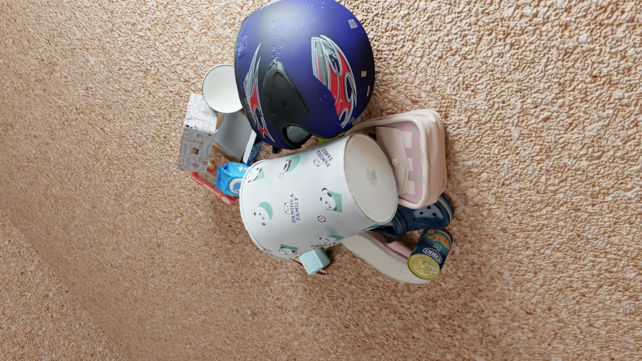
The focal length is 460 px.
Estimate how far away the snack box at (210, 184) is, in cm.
133.1
